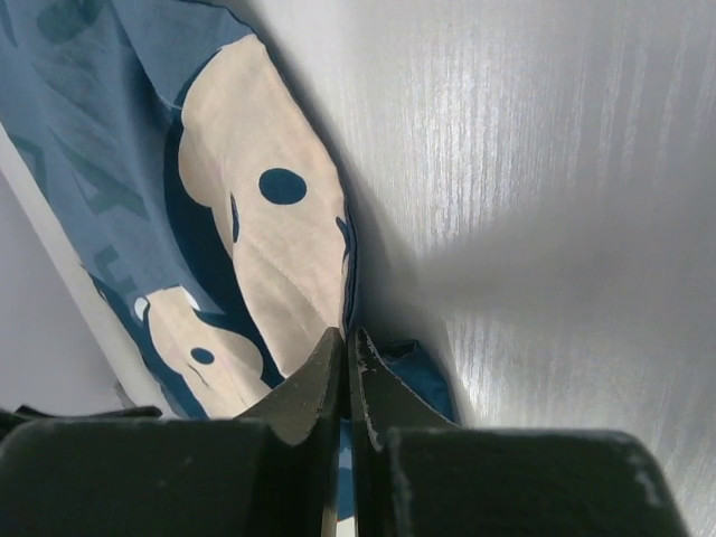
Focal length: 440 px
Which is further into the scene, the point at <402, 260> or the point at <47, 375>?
The point at <47, 375>
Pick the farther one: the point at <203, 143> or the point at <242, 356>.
The point at <242, 356>
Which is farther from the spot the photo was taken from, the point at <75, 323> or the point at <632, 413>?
The point at <75, 323>
